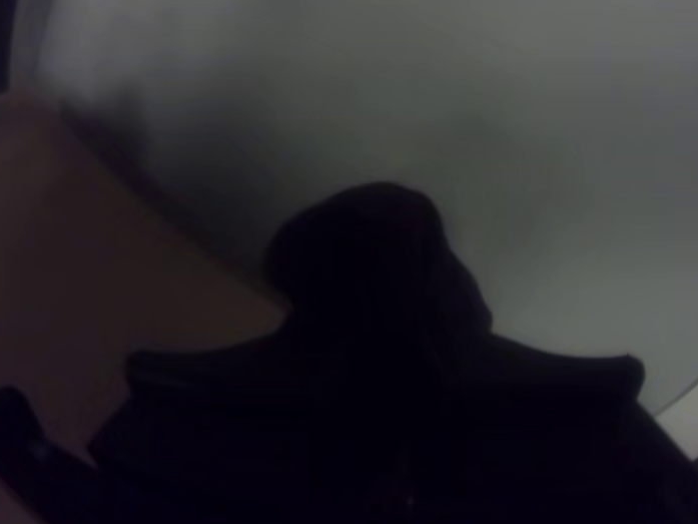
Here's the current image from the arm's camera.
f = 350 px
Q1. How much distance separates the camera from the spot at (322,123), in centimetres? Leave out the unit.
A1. 39.7

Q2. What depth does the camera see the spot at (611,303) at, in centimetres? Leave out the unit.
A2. 38.4

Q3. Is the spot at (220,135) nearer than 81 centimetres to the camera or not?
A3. yes

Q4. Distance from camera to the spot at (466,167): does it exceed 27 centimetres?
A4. yes

